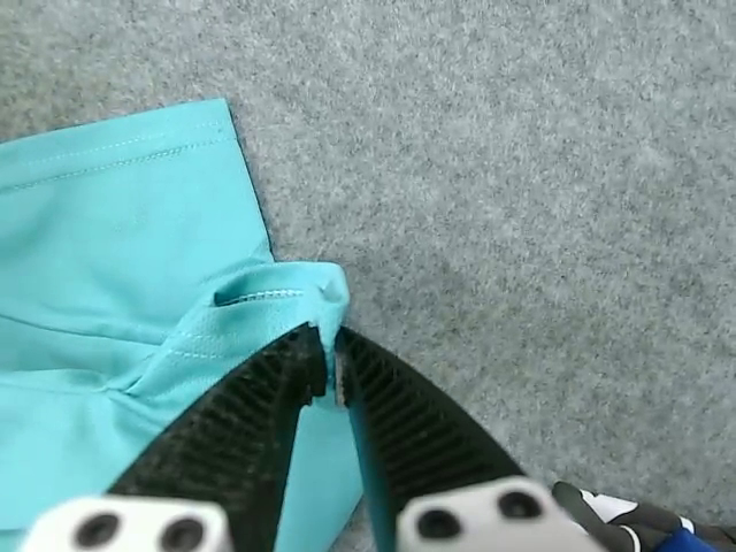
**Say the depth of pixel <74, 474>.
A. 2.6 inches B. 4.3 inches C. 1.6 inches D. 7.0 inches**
D

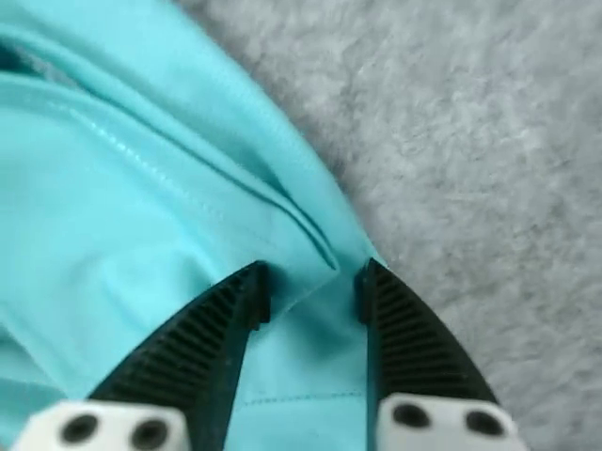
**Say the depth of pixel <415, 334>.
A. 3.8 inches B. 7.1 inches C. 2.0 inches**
A

